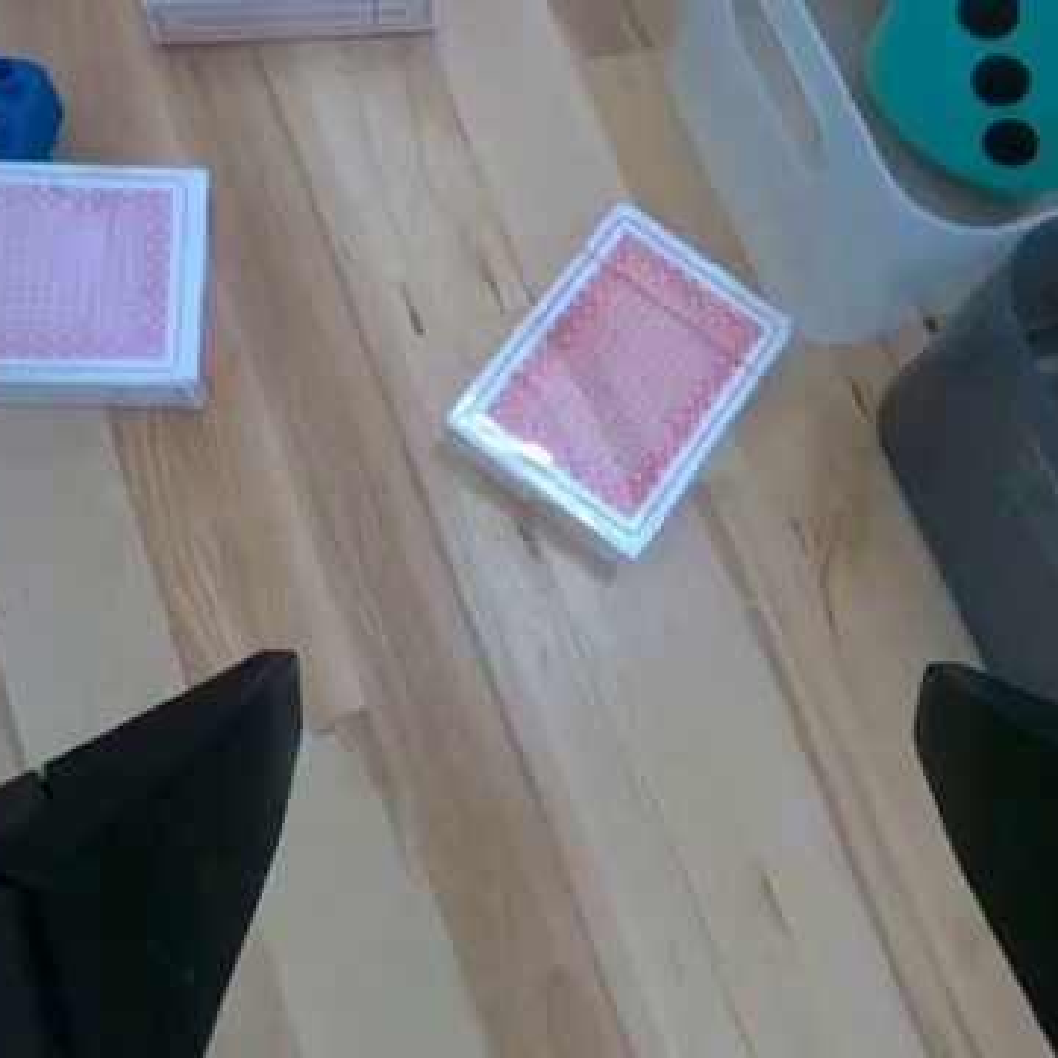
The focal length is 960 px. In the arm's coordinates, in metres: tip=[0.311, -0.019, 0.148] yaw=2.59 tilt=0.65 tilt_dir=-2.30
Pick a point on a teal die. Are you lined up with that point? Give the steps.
Teal die: at (1015, 83)
Going straight down, the gripper lands at: (482, 756)
Error right in the picture: about 0.151 m
Error up in the picture: about 0.193 m
Picture right, in the arm's axes = (cos(yaw), sin(yaw)) = (cos(2.59), sin(2.59)) = (-0.852, 0.524)
Picture up, in the arm's axes = (-sin(yaw), cos(yaw)) = (-0.524, -0.852)
Move = error right * picture right + error up * picture up = 0.151 * (-0.852, 0.524) + 0.193 * (-0.524, -0.852) = (-0.230, -0.085) m
New position = tip + move = (0.311, -0.019) + (-0.230, -0.085) = (0.081, -0.104) m
Distance to move = sqrt((-0.230)^2 + (-0.085)^2) = 0.245 m
Lined up (within 0.02 m)? 0.245 >= 0.02, so no
